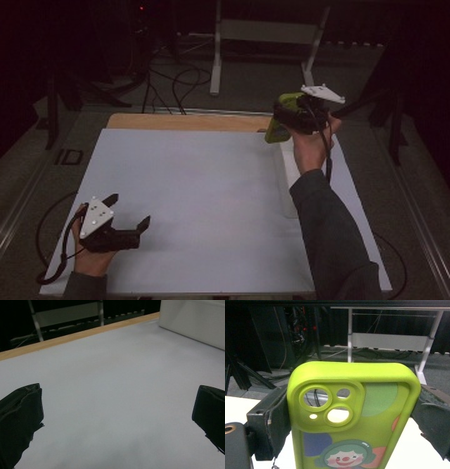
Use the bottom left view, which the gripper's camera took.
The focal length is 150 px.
Tell me the depth offset from pixel (157, 420) to pixel (204, 367). Measure in cm. -> 10.3
In terms of distance to the camera, which is greater: pixel (195, 313) or pixel (121, 318)? -> pixel (121, 318)
What's the depth to the white tray at (211, 324) (cm)? -> 37.2
